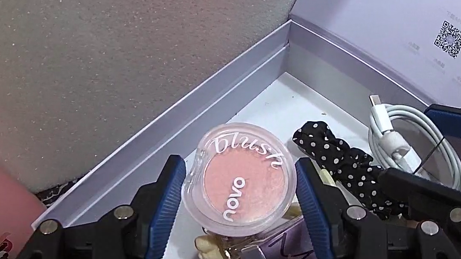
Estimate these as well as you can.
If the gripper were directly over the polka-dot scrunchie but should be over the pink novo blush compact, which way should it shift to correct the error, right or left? Left
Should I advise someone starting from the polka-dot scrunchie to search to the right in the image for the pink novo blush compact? No
